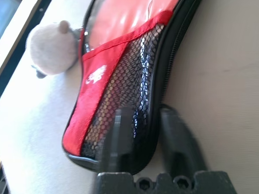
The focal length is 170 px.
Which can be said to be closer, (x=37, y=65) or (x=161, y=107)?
(x=161, y=107)

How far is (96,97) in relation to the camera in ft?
0.521

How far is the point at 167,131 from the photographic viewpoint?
0.330 feet

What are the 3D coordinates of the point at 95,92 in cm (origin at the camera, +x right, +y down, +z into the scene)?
(-3.2, -0.4, 16.3)

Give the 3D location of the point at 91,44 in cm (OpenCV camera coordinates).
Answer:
(-4.6, -6.4, 21.3)

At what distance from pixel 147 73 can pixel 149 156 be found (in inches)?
2.43

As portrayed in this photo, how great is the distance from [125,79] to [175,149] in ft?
0.256

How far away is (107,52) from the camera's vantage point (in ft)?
0.595

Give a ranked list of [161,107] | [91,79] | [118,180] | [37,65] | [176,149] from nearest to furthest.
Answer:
[118,180] < [176,149] < [161,107] < [91,79] < [37,65]

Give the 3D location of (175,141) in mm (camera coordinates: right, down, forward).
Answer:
(25, 24, 93)

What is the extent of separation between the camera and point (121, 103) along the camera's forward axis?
14.0 centimetres

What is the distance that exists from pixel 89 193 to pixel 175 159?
11.8cm

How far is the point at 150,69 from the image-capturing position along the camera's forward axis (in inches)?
5.23

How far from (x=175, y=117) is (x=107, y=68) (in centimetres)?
8.8

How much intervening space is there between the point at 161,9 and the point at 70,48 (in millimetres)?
165

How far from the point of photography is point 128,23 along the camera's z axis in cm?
18.0

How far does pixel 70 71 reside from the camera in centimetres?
29.9

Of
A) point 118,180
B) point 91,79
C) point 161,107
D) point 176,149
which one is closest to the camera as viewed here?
point 118,180

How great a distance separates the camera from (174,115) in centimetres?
11.2

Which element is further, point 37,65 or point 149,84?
point 37,65

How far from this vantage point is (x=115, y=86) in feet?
0.495
